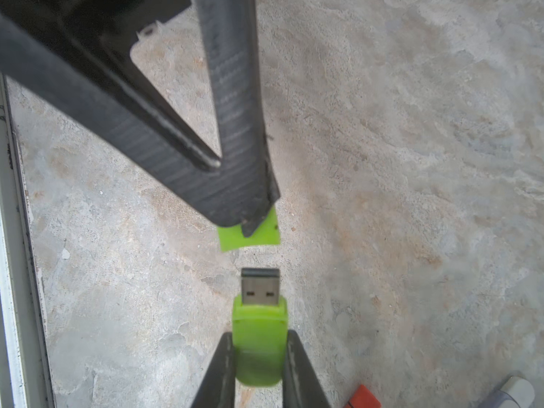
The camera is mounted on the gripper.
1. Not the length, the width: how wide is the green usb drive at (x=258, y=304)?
around 1.8cm
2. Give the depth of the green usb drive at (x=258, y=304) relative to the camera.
around 8.2cm
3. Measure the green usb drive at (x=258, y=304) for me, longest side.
around 3.9cm
